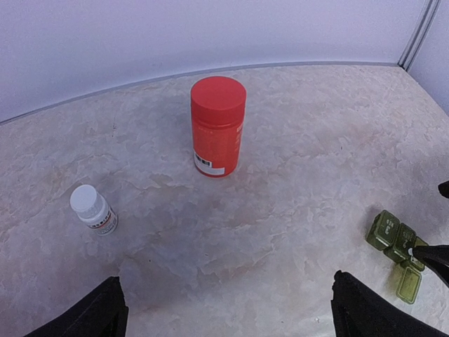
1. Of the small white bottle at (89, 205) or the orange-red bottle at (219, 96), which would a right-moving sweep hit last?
The orange-red bottle
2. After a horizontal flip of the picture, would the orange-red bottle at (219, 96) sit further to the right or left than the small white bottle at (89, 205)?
Left
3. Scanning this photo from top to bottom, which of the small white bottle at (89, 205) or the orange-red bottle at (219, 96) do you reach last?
The small white bottle
